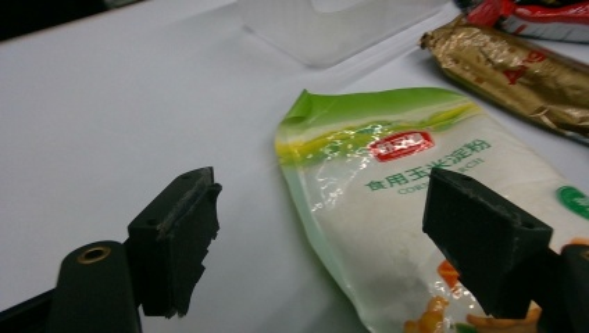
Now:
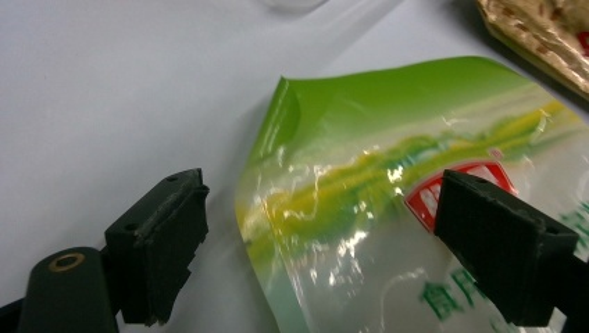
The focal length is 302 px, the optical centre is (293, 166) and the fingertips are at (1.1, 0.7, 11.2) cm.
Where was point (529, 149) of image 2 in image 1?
[450, 125]
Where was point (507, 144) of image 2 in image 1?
[436, 124]
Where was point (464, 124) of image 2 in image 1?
[413, 116]
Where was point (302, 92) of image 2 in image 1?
[316, 100]
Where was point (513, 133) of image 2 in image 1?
[441, 119]
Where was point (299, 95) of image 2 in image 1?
[314, 101]
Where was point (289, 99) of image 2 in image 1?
[306, 100]
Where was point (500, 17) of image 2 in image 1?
[451, 64]
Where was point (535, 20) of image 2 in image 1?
[474, 65]
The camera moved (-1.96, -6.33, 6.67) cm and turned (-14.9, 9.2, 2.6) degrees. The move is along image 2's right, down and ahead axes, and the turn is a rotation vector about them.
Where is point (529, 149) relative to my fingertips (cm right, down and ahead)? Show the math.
Same point in image 1: (450, 125)
Lens distortion: small
Without the rotation = (450, 125) rotated by (14.9, -9.2, -2.6) degrees = (398, 40)
Shift in x = 398 - 529 = -131 px
Pixels from centre = 398 - 293 = 105 px
Depth = (focal length * move right - pixels from centre * move ahead) / shift = (302 * (-1.96) - 105 * 6.67) / (-131) = (-591.92 - 700.35) / (-131) = -1292.27 / (-131) = 9.9 cm
Right of the camera = (x - centre x) * depth / focal length = (529 - 293) * 9.9 / 302 = 7.7 cm
Down from the camera = (y - centre y) * depth / focal length = (149 - 166) * 9.9 / 302 = -0.6 cm
From the fingertips = (right, down, depth) - fingertips = (7.7, -0.6, 9.9) - (1.1, 0.7, 11.2) = (6.6, -1.3, -1.3) cm
Between the fingers? no
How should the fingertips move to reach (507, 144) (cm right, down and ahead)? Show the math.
Same point in image 1: (436, 124)
Lens distortion: small
Without the rotation = (436, 124) rotated by (14.9, -9.2, -2.6) degrees = (384, 39)
Shift in x = 384 - 507 = -123 px
Pixels from centre = 384 - 293 = 91 px
Depth = (focal length * move right - pixels from centre * move ahead) / shift = (302 * (-1.96) - 91 * 6.67) / (-123) = (-591.92 - 606.97) / (-123) = -1198.89 / (-123) = 9.7 cm
Right of the camera = (x - centre x) * depth / focal length = (507 - 293) * 9.7 / 302 = 6.9 cm
Down from the camera = (y - centre y) * depth / focal length = (144 - 166) * 9.7 / 302 = -0.7 cm
From the fingertips = (right, down, depth) - fingertips = (6.9, -0.7, 9.7) - (1.1, 0.7, 11.2) = (5.8, -1.4, -1.5) cm
Between the fingers? no
